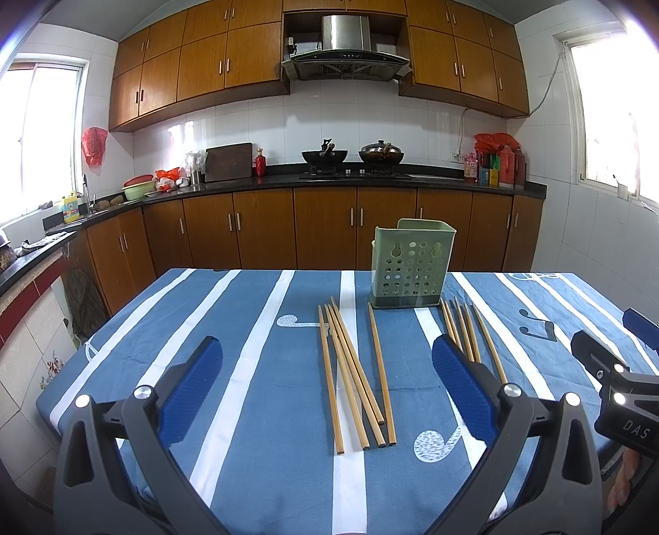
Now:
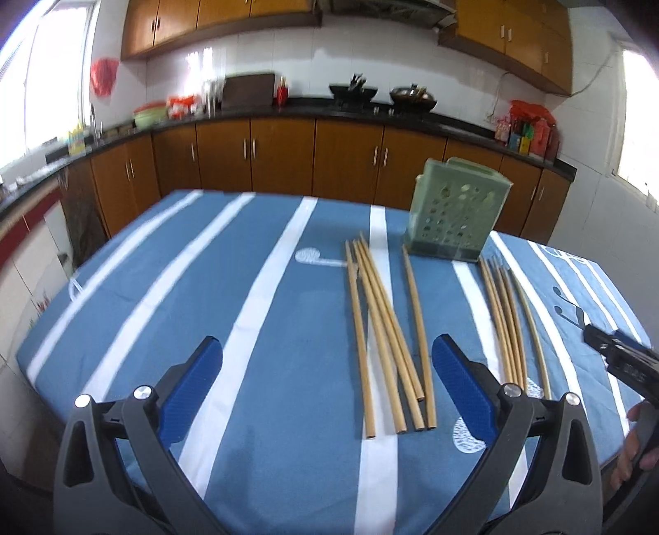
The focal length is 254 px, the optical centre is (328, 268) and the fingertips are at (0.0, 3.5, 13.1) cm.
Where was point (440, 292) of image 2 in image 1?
[402, 338]
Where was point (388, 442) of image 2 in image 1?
[356, 457]
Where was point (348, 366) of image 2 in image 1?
[321, 403]
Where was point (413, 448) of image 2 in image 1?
[378, 460]
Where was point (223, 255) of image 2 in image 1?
[217, 325]
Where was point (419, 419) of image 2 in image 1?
[381, 438]
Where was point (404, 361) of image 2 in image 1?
[367, 395]
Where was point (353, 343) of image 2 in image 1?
[324, 386]
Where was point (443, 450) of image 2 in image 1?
[405, 461]
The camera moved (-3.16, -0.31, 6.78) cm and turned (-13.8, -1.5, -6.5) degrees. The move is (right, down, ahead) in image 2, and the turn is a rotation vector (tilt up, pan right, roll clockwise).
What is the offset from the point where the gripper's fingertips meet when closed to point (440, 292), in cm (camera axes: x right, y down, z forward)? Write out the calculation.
In image 1: (402, 338)
Lens distortion: too large to triangulate
Depth ≈ 29.6 cm
Right of the camera ≈ 14.1 cm
Down from the camera ≈ 3.0 cm
From the fingertips = (right, down, depth) - fingertips = (14.1, 3.0, 29.6) - (0.0, 3.5, 13.1) = (14.1, -0.5, 16.5) cm
Between the fingers? no
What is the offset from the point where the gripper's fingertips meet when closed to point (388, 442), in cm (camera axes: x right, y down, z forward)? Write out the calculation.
In image 1: (356, 457)
Lens distortion: too large to triangulate
Depth ≈ 15.4 cm
Right of the camera ≈ 4.5 cm
Down from the camera ≈ 13.1 cm
From the fingertips = (right, down, depth) - fingertips = (4.5, 13.1, 15.4) - (0.0, 3.5, 13.1) = (4.5, 9.6, 2.3) cm
Between the fingers? no
